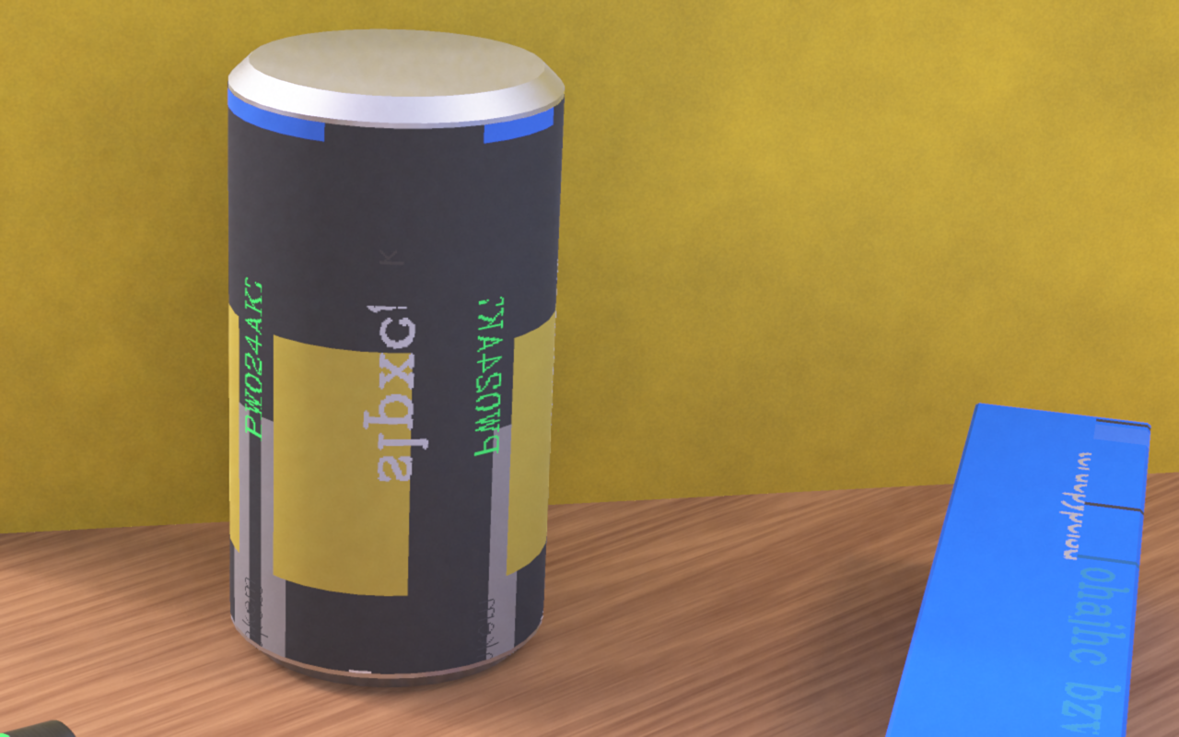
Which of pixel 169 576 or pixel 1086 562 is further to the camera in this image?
pixel 169 576

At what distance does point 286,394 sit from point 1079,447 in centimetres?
17.1

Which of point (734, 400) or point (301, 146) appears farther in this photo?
point (734, 400)

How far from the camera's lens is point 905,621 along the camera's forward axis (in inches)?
22.01

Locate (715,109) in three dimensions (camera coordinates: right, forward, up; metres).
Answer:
(0.029, 0.588, 0.059)

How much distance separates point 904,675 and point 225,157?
20.7 centimetres

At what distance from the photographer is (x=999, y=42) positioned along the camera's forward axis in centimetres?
59.8

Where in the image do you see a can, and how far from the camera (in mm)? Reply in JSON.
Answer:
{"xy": [391, 350], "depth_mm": 490}

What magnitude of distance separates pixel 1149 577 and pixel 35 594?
24.9cm

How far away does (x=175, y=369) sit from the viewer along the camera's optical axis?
57.9 cm

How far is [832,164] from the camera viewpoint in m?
0.599

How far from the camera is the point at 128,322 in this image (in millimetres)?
573

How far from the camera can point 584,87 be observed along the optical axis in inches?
22.78

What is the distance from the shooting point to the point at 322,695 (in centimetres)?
51.5

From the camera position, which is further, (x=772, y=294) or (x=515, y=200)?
(x=772, y=294)

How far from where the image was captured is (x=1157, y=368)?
2.093 feet

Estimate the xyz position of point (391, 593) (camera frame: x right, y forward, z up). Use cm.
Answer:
(-3.9, 50.7, -4.4)

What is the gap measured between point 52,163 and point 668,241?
5.55 inches
